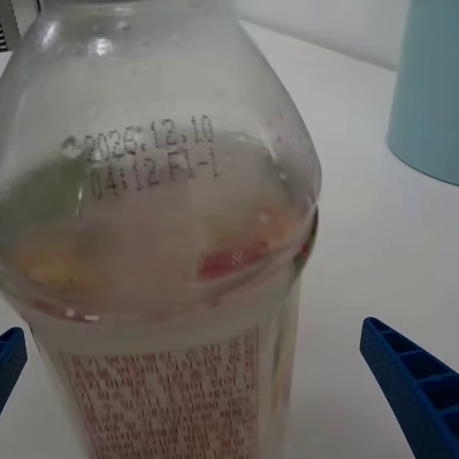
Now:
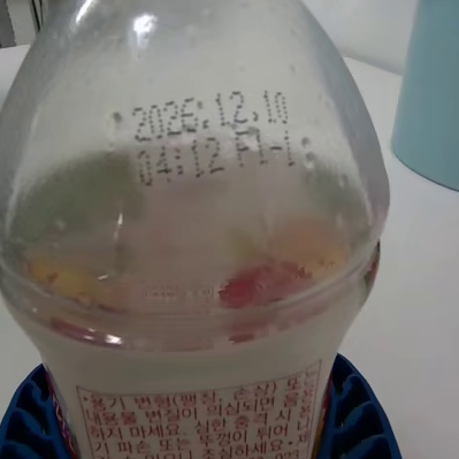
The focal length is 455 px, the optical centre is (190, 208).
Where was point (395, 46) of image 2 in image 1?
[393, 44]
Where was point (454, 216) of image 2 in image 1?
[446, 209]
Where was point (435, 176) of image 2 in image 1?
[428, 170]
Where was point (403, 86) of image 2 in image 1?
[397, 83]
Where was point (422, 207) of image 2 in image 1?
[415, 200]
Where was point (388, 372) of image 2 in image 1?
hidden
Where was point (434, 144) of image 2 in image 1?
[427, 139]
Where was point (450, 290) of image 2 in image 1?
[439, 279]
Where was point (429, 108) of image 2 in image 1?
[422, 104]
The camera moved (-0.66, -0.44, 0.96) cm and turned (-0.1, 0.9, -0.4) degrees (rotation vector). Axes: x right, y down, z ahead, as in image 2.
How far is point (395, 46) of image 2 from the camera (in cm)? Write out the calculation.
Same point in image 1: (393, 44)
Lens distortion: small
Corrected for the turn = (393, 44) rotated by (0.1, -0.9, 0.4) degrees = (386, 46)
Parallax in x = 386 − 395 = -9 px, too small to triangulate
Estimated depth ≈ 54.9 cm
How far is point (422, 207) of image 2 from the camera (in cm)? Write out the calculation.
Same point in image 1: (415, 200)
Lens distortion: small
Corrected for the turn = (415, 200) rotated by (0.1, -0.9, 0.4) degrees = (406, 201)
Parallax in x = 406 − 422 = -16 px
Pixels from centre = 406 − 190 = 216 px
Depth = (focal length × move right − pixels from centre × move ahead) ÷ parallax = (455 × (-0.66) − 216 × 0.96) ÷ (-16) = (-300.3 − 207.36) ÷ (-16) = -507.66 ÷ (-16) = 31.7 cm
